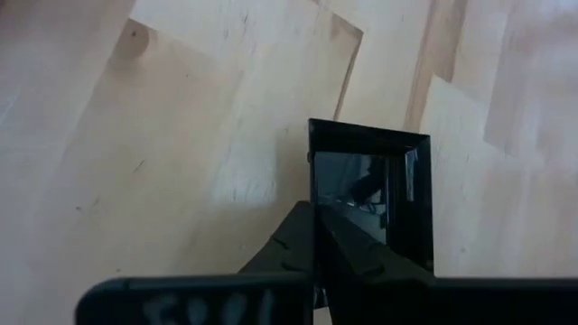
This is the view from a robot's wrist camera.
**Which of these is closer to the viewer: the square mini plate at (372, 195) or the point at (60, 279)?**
the point at (60, 279)

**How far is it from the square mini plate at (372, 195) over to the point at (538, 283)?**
roughly 9.1 centimeters

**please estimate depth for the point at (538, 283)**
roughly 3.6 centimeters

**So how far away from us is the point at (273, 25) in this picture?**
roughly 11.9 centimeters

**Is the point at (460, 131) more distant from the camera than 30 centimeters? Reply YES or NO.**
NO

